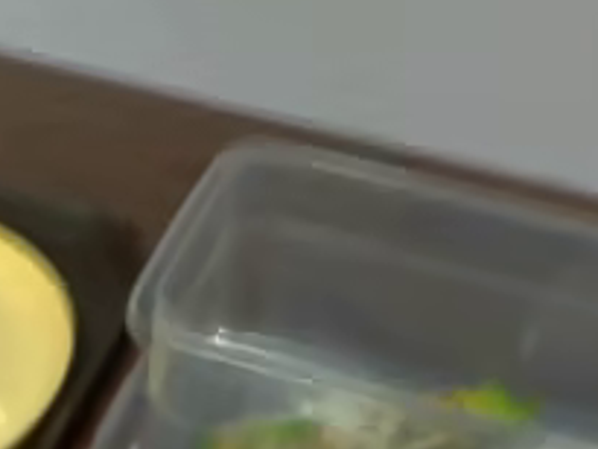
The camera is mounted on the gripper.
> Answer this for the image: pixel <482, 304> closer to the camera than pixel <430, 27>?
yes
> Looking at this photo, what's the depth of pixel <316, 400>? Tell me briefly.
From the viewpoint of this photo, pixel <316, 400> is 0.282 metres away.
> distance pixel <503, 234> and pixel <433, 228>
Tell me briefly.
Straight-line distance, pixel <503, 234> to pixel <433, 228>: 0.028 metres.
